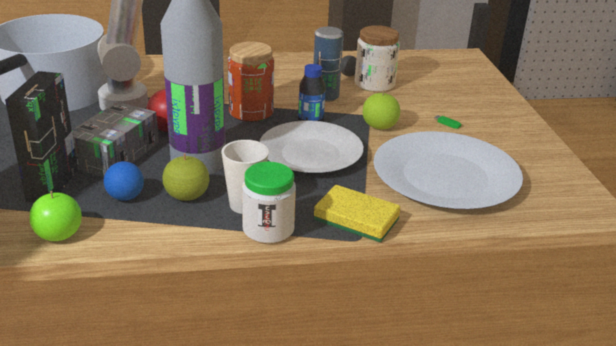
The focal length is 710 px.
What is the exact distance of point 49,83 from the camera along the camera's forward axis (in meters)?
1.00

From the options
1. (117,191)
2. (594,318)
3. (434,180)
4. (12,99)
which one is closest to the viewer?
(12,99)

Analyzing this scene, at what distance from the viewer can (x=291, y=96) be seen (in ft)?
4.50

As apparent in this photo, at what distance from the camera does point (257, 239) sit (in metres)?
0.97

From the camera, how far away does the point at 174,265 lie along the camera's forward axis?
953mm

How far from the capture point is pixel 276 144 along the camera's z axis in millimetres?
1189

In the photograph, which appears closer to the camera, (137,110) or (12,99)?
(12,99)

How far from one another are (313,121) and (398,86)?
26.5 cm

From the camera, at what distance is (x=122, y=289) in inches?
81.59

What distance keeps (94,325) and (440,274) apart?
1.02 meters

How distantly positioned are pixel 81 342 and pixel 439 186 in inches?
47.25

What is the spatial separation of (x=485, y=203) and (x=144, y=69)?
2.500 ft

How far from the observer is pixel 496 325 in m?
2.00

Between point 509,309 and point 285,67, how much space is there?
105.1 cm

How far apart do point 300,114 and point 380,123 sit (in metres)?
0.14

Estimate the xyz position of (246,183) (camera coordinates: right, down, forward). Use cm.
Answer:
(-8.1, 1.4, 94.1)

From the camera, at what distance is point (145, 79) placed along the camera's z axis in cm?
141.2

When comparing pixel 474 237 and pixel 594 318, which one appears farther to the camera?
pixel 594 318

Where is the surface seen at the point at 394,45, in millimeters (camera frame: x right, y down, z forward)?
(164, -243, 1359)

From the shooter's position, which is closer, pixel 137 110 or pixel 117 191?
pixel 117 191

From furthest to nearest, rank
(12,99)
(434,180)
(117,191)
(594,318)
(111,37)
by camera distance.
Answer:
(594,318)
(111,37)
(434,180)
(117,191)
(12,99)

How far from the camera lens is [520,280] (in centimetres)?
217.6

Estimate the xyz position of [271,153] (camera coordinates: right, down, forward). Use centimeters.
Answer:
(-5.9, -3.2, 115.7)
